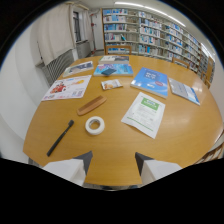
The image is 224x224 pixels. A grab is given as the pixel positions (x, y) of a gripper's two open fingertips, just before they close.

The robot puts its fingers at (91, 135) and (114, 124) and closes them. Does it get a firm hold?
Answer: No

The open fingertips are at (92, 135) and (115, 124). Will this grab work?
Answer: No

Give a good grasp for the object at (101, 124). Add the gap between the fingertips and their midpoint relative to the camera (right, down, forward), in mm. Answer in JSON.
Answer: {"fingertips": [[83, 130], [106, 121]], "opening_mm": 87, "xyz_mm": [-58, 47, 298]}

